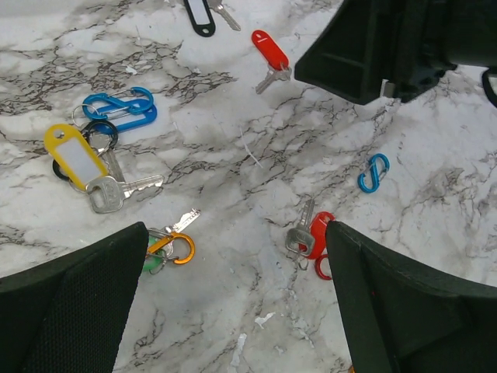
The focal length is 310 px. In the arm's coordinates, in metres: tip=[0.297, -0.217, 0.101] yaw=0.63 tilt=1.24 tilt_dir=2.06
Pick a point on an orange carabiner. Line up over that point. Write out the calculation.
Orange carabiner: at (178, 249)
Where the gripper would land: (196, 252)
Offset right in the image: about -0.013 m
Offset up in the image: about 0.001 m
Image right, in the arm's axes = (cos(yaw), sin(yaw)) = (cos(0.63), sin(0.63)) = (0.808, 0.589)
Image up, in the arm's axes = (-sin(yaw), cos(yaw)) = (-0.589, 0.808)
Move = offset right * image right + offset up * image up = -0.013 * (0.808, 0.589) + 0.001 * (-0.589, 0.808) = (-0.011, -0.007) m
Target = tip + move = (0.297, -0.217) + (-0.011, -0.007) = (0.286, -0.224) m
Length of the move = sqrt((-0.011)^2 + (-0.007)^2) = 0.013 m
Lined up before the move (within 0.02 m)? 0.013 < 0.02, so yes
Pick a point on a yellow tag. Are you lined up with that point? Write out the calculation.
Yellow tag: at (75, 157)
Where the gripper would land: (196, 252)
Offset right in the image: about -0.087 m
Offset up in the image: about 0.054 m
Image right, in the arm's axes = (cos(yaw), sin(yaw)) = (cos(0.63), sin(0.63)) = (0.808, 0.589)
Image up, in the arm's axes = (-sin(yaw), cos(yaw)) = (-0.589, 0.808)
Move = offset right * image right + offset up * image up = -0.087 * (0.808, 0.589) + 0.054 * (-0.589, 0.808) = (-0.102, -0.008) m
Target = tip + move = (0.297, -0.217) + (-0.102, -0.008) = (0.195, -0.225) m
Length of the move = sqrt((-0.102)^2 + (-0.008)^2) = 0.102 m
Lined up (within 0.02 m)? 0.102 >= 0.02, so no
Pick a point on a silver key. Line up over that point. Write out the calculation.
Silver key: at (116, 191)
Where the gripper would land: (196, 252)
Offset right in the image: about -0.060 m
Offset up in the image: about 0.039 m
Image right, in the arm's axes = (cos(yaw), sin(yaw)) = (cos(0.63), sin(0.63)) = (0.808, 0.589)
Image up, in the arm's axes = (-sin(yaw), cos(yaw)) = (-0.589, 0.808)
Move = offset right * image right + offset up * image up = -0.060 * (0.808, 0.589) + 0.039 * (-0.589, 0.808) = (-0.071, -0.004) m
Target = tip + move = (0.297, -0.217) + (-0.071, -0.004) = (0.226, -0.221) m
Length of the move = sqrt((-0.071)^2 + (-0.004)^2) = 0.071 m
Lined up before the move (within 0.02 m)? 0.071 >= 0.02, so no
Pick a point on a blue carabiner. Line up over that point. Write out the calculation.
Blue carabiner: at (120, 107)
Where the gripper would land: (196, 252)
Offset right in the image: about -0.065 m
Offset up in the image: about 0.102 m
Image right, in the arm's axes = (cos(yaw), sin(yaw)) = (cos(0.63), sin(0.63)) = (0.808, 0.589)
Image up, in the arm's axes = (-sin(yaw), cos(yaw)) = (-0.589, 0.808)
Move = offset right * image right + offset up * image up = -0.065 * (0.808, 0.589) + 0.102 * (-0.589, 0.808) = (-0.113, 0.044) m
Target = tip + move = (0.297, -0.217) + (-0.113, 0.044) = (0.184, -0.173) m
Length of the move = sqrt((-0.113)^2 + 0.044^2) = 0.121 m
Lined up before the move (within 0.02 m)? 0.121 >= 0.02, so no
